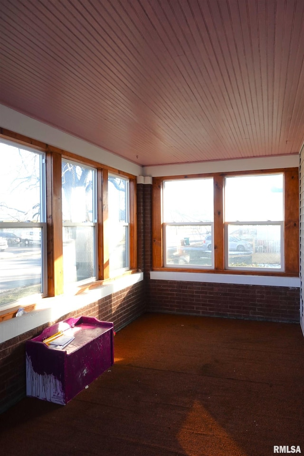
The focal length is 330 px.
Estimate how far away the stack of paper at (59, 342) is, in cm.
341.2
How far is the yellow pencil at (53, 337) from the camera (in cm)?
349.6
